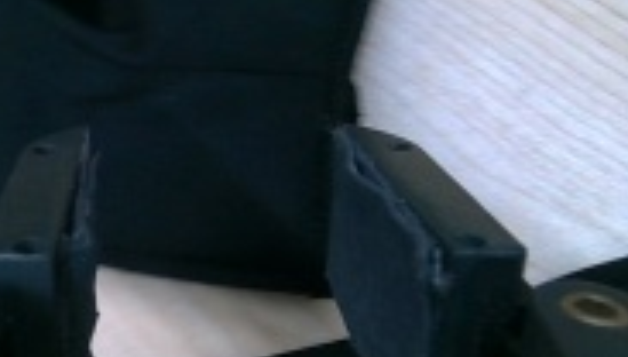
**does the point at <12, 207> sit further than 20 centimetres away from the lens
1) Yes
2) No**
2) No

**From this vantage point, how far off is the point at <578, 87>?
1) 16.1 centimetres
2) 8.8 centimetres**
1) 16.1 centimetres

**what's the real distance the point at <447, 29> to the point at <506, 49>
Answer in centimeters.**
1.2 centimetres

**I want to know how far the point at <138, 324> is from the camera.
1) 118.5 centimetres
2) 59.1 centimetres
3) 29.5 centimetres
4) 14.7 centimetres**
4) 14.7 centimetres

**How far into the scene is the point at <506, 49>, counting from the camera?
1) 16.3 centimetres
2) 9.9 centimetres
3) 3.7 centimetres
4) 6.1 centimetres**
1) 16.3 centimetres

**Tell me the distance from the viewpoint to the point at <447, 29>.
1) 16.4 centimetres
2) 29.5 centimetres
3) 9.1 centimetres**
1) 16.4 centimetres

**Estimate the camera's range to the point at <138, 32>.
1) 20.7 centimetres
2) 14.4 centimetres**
2) 14.4 centimetres

